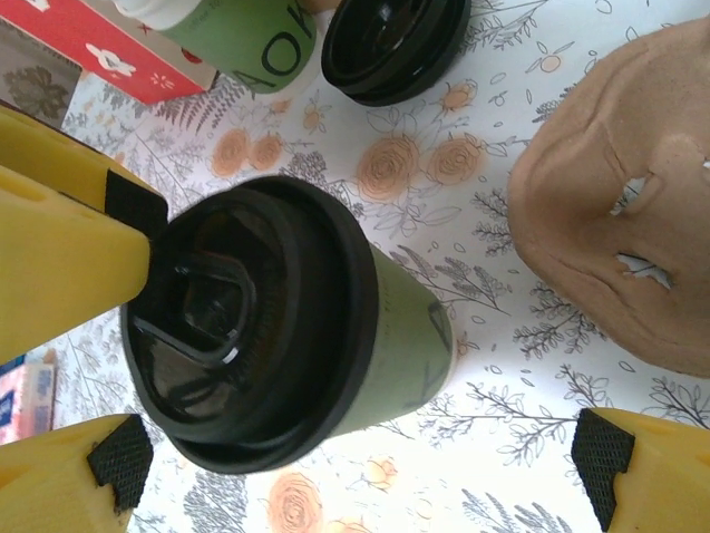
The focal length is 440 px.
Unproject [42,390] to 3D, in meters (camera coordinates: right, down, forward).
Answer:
(-0.279, 0.111, 0.387)

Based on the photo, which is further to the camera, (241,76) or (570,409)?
(241,76)

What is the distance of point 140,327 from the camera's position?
12.8 centimetres

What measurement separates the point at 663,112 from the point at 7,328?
0.696ft

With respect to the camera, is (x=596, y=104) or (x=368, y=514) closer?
(x=596, y=104)

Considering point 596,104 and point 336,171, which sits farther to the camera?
point 336,171

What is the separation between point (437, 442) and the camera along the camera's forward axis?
0.20 m

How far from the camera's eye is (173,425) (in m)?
0.11

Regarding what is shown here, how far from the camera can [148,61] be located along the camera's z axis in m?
0.35

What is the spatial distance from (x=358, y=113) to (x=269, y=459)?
0.22 m

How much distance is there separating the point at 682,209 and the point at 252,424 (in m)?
0.17

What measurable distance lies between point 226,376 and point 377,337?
0.129ft

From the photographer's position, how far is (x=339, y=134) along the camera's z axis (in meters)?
0.28

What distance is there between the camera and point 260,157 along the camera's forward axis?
0.32 metres

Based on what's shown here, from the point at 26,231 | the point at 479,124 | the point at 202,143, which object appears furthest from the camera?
the point at 202,143

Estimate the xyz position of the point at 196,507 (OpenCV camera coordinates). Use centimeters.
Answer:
(-9.8, 15.0, 26.8)

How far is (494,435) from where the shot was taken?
0.610 ft

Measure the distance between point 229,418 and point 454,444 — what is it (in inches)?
4.92

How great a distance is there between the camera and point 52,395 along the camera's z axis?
1.286 ft

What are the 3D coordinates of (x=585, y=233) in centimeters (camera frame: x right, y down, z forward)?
(9.7, -1.4, 18.2)

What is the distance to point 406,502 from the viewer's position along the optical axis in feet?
0.65

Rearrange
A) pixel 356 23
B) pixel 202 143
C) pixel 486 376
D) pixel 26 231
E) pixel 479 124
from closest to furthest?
pixel 26 231, pixel 486 376, pixel 479 124, pixel 356 23, pixel 202 143

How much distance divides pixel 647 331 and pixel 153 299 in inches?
5.89
